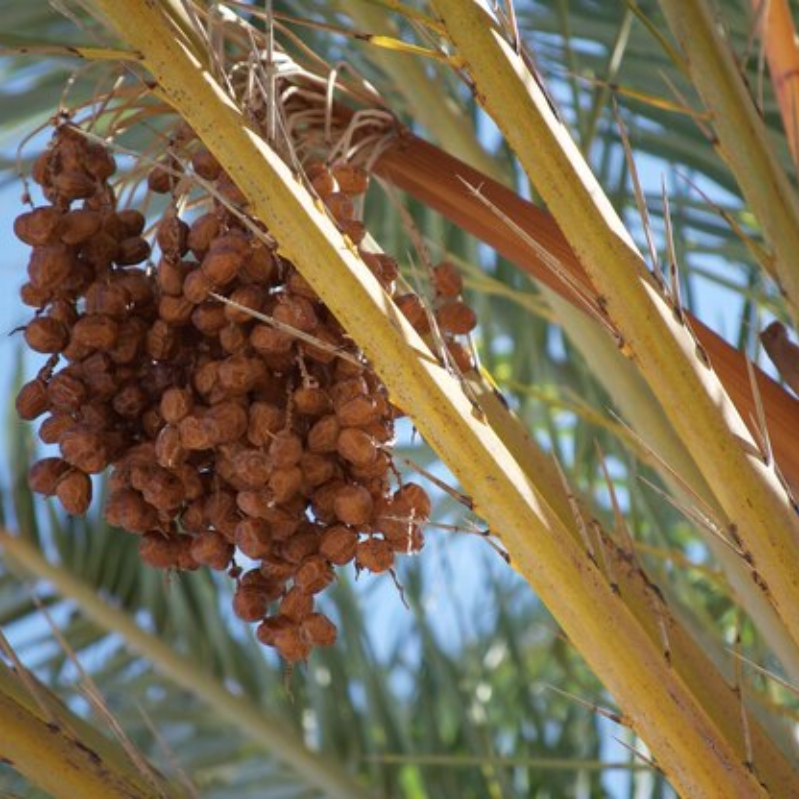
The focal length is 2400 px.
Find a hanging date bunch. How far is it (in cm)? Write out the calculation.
Pixel: (216, 383)
Opposite edges: (54, 137), (335, 636)
Size in the image = sqrt((335 - 54)**2 + (636 - 137)**2) = 573 px
True size ~ 43.0 cm
Depth = focal length * true size / size in the image = 2400 * 43.0 / 573 = 180.1 cm
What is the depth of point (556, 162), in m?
1.692
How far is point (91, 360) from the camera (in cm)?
181.6
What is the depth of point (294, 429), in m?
1.780
